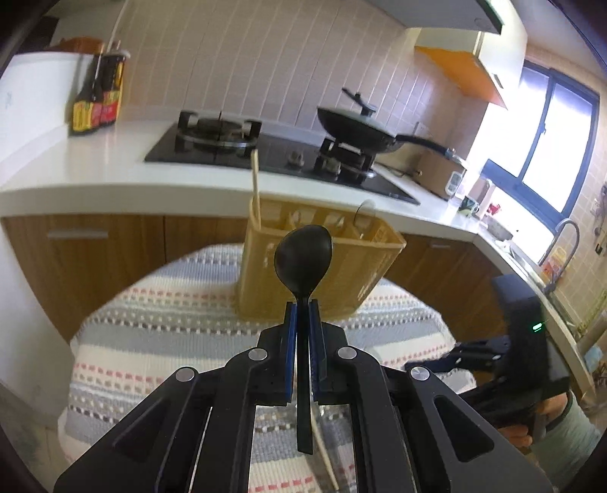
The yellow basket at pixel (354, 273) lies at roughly 0.27 metres from the camera.
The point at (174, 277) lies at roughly 0.30 metres from the camera.
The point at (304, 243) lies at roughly 0.13 metres from the camera.
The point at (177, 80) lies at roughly 0.56 metres from the camera.
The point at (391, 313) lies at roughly 0.38 metres from the camera.
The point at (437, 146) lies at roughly 0.44 metres from the camera.
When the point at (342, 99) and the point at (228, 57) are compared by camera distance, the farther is the point at (342, 99).
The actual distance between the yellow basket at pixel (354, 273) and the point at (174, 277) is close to 0.25 metres.
